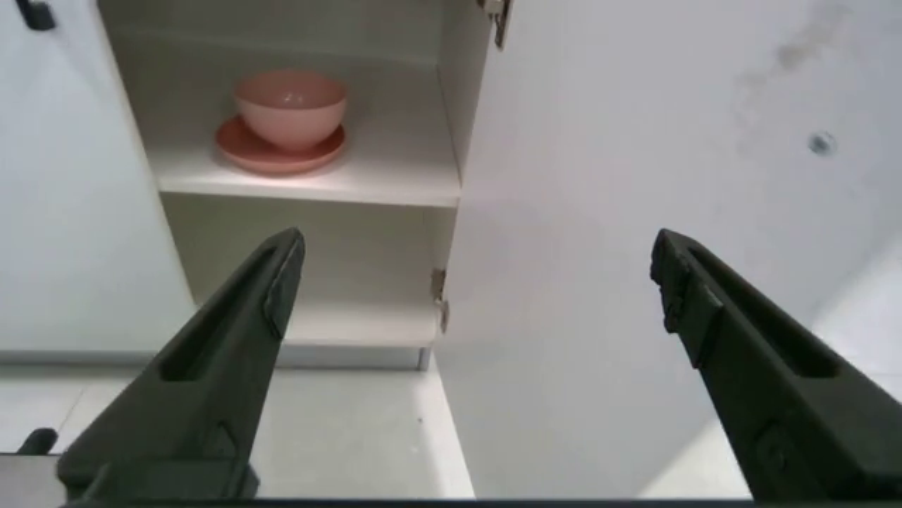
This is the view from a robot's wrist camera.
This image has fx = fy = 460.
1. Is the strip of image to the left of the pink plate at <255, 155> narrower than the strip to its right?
yes
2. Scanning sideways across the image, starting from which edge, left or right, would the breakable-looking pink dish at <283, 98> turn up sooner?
left
